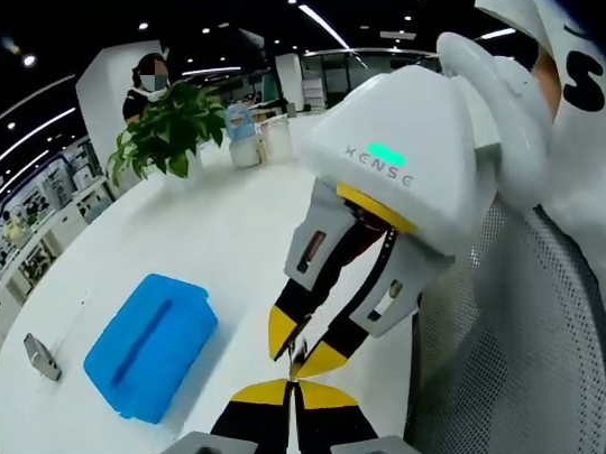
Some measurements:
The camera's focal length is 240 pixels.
<question>Estimate, in the real 3D scene, the distance from the surface at [248, 390] to the surface at [157, 154].</question>
<answer>62.7 cm</answer>
<question>Estimate, in the real 3D scene, the distance from the surface at [287, 268] to the surface at [174, 135].</question>
<answer>55.4 cm</answer>
<question>Estimate, in the real 3D scene, the distance from the surface at [372, 392] to the surface at [117, 260].</question>
<answer>55.5 cm</answer>
<question>From this vantage point, how far off is the surface at [372, 392]?</question>
<answer>16.4 cm</answer>
<question>If I'm looking through this camera, how far away is the surface at [143, 259]?</question>
<answer>39.5 cm</answer>
<question>Report the depth value at the surface at [117, 260].</question>
<answer>41.5 cm</answer>
<question>How much further away from here is the surface at [174, 135] than the surface at [248, 390]?</question>
<answer>43.1 cm</answer>
<question>From the camera, how far is the surface at [157, 154]?</question>
<answer>51.8 cm</answer>
